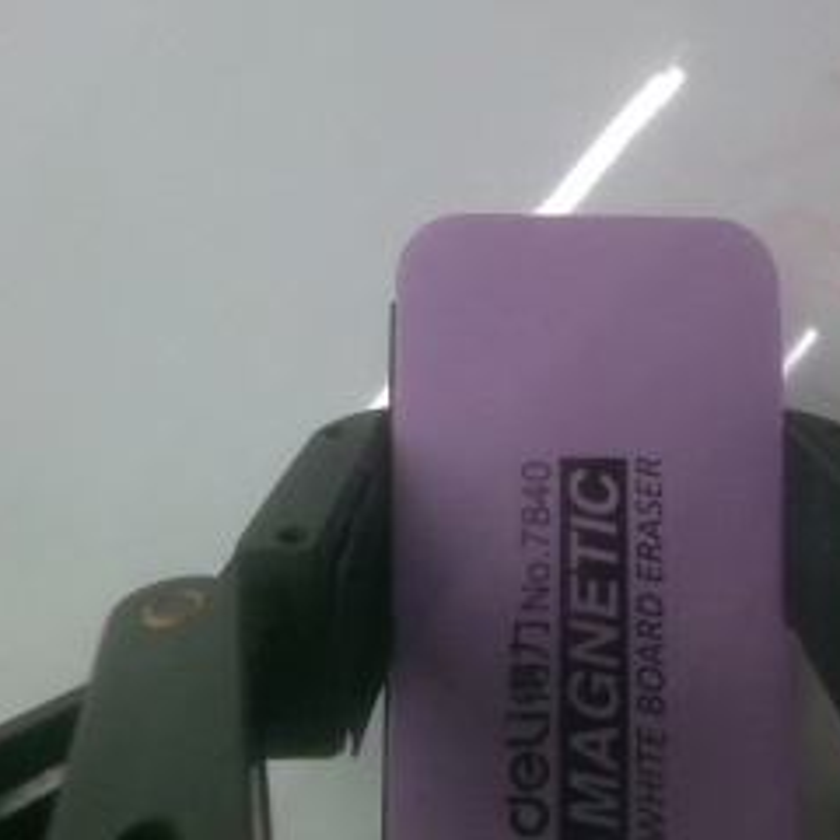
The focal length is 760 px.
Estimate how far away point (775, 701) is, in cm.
8.2
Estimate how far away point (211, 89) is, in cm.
13.4
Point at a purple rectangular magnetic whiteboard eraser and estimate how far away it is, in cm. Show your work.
Location: (593, 719)
Opposite edges: (397, 528), (778, 528)
Size in pixels = 778 - 397 = 381 px
Actual size ~ 4.2 cm
Depth = focal length * actual size / size in pixels = 760 * 4.2 / 381 = 8.4 cm
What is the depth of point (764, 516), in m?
0.084
